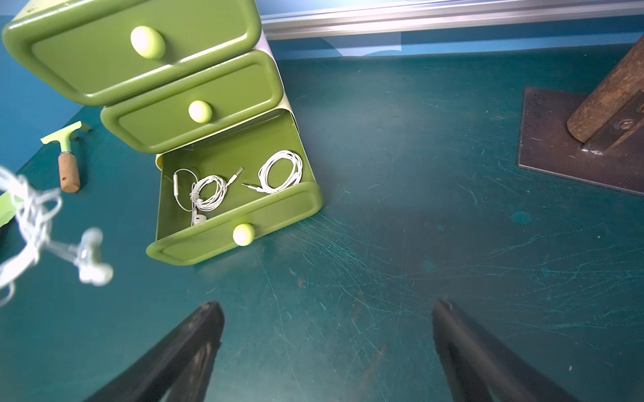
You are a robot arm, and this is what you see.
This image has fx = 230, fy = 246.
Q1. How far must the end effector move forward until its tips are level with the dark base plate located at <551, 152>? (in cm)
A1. 22.1

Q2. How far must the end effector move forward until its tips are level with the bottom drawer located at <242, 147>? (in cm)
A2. 30.5

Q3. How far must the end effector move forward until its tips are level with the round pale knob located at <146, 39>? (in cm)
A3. 16.1

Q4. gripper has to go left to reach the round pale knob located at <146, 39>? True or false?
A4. True

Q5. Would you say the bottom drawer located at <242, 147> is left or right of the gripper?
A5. left

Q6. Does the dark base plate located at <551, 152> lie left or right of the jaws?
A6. right

